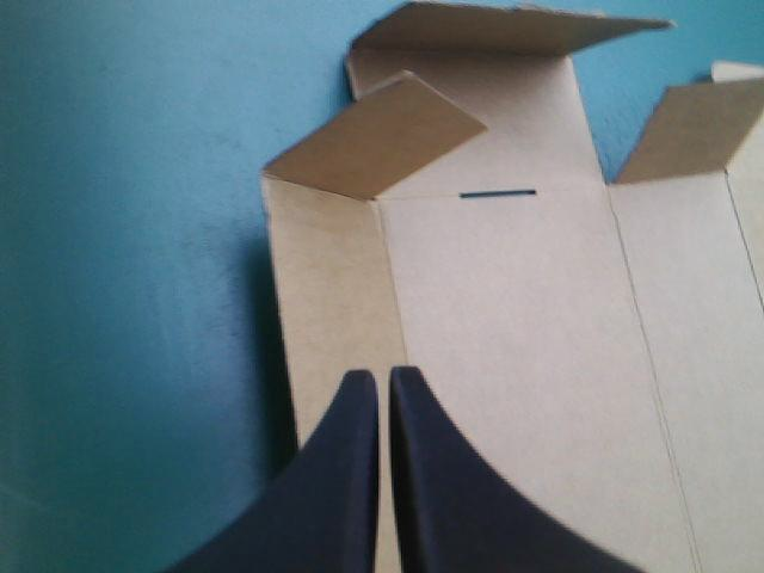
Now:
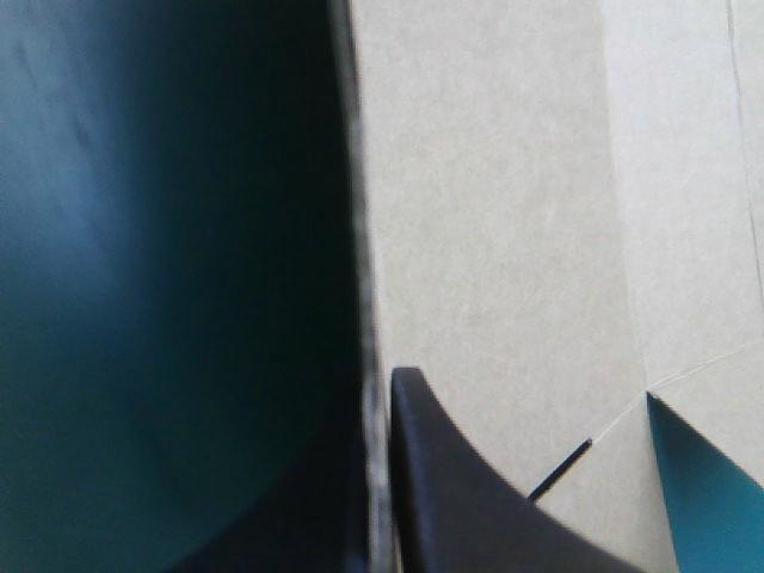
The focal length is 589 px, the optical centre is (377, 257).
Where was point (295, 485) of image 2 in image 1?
on the gripper
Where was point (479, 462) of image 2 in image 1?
on the gripper
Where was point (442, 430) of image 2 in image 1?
on the gripper
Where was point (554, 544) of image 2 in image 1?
on the gripper
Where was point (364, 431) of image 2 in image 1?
on the gripper
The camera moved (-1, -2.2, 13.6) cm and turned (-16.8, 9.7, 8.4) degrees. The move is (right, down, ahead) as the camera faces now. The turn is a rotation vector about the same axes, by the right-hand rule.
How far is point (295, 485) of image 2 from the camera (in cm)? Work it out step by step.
In image 1: it moves with the camera, so can't triangulate
Estimated depth ~ 7.7 cm
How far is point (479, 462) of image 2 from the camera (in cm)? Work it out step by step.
In image 1: it moves with the camera, so can't triangulate
Estimated depth ~ 8.2 cm
